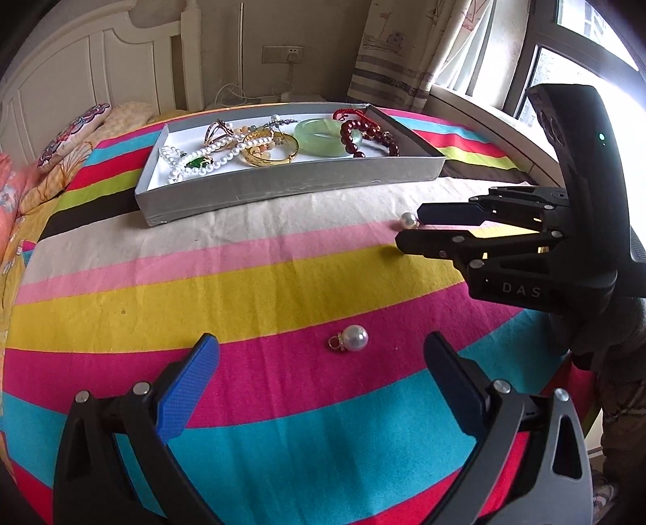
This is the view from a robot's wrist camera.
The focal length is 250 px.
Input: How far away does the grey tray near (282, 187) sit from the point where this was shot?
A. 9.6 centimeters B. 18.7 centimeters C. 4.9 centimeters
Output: B
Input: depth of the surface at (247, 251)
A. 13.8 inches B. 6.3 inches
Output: B
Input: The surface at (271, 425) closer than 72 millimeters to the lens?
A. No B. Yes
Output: A
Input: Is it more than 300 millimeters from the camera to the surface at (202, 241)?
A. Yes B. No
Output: B
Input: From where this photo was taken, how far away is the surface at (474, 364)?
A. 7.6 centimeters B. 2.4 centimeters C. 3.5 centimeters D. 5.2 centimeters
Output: A
